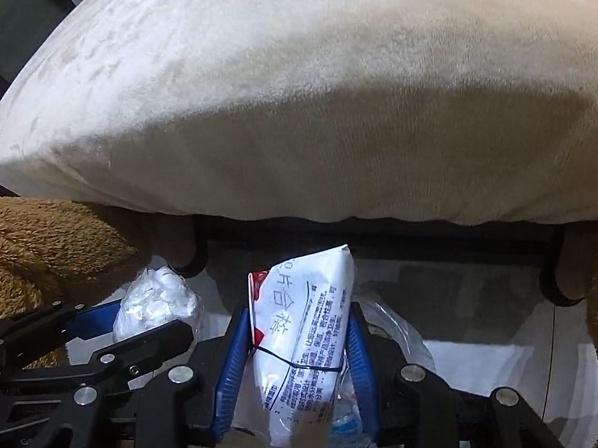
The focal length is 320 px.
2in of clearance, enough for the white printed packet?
yes
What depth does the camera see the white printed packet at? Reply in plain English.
About 4in from the camera.
